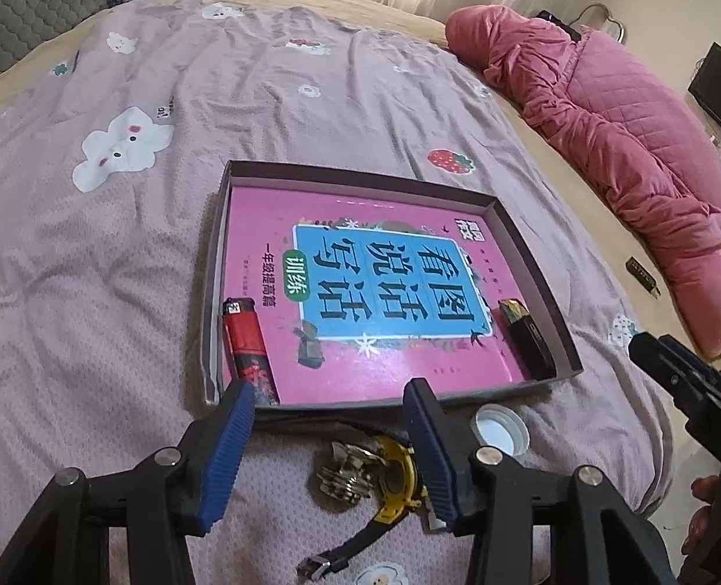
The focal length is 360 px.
Is the lilac bedsheet at (x=44, y=266) or the surface at (x=274, y=580) the nearer one? surface at (x=274, y=580)
Which object has the greater depth, the surface at (x=312, y=564) or the surface at (x=473, y=252)? surface at (x=473, y=252)
Quick one: depth of the surface at (x=339, y=454)? (in centimetres) Roughly is fine. Just the number. 20
Estimate depth: the surface at (x=515, y=441). (in centimetres) Roughly is fine. Just the number. 24
How far into the scene is the surface at (x=327, y=205), counting from the camera? (in centimetres) Roughly is fine. Just the number. 34
Estimate how far from the lens the surface at (x=574, y=443) is. (in centimetres) Roughly is fine. Just the number. 27
